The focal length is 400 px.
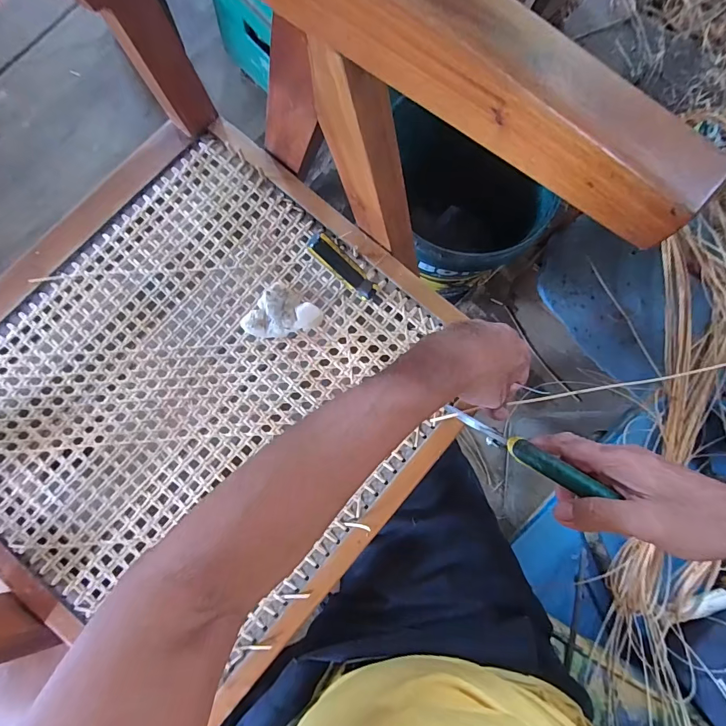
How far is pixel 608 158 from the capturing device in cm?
18.8

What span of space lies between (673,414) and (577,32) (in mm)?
1085

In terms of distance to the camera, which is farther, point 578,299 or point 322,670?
point 578,299

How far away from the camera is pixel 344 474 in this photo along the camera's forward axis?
26.0cm

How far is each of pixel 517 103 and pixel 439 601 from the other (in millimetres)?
412

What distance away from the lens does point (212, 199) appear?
1.494 ft

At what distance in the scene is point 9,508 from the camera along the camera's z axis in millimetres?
406

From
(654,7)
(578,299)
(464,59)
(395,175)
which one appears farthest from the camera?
(654,7)

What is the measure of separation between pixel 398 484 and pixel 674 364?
1.440ft

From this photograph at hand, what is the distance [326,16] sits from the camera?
24.1cm

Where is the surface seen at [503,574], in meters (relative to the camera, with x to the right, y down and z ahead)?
(0.143, 0.214, 0.410)

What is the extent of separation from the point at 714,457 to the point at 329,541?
0.524m

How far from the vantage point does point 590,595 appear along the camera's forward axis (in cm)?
54.1

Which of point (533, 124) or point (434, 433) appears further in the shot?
point (434, 433)

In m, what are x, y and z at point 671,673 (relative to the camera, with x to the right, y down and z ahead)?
(0.361, 0.364, 0.475)

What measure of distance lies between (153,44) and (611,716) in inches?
33.19

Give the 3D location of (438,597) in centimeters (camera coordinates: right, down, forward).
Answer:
(7.5, 23.1, 39.9)

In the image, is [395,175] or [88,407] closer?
[395,175]

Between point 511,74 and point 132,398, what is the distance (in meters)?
0.425

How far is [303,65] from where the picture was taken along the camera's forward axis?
0.292 meters

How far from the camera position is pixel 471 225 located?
1.363 meters

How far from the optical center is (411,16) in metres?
0.201

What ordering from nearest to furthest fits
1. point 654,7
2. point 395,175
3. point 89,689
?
point 89,689 < point 395,175 < point 654,7
